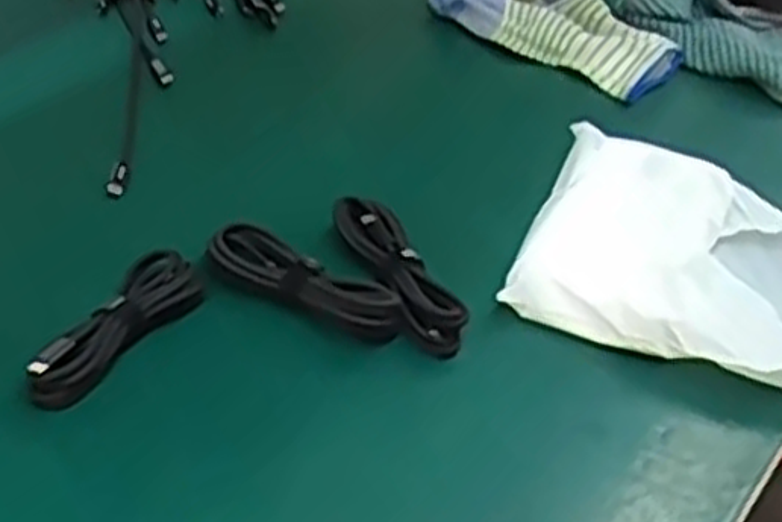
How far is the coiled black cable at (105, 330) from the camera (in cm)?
50.8
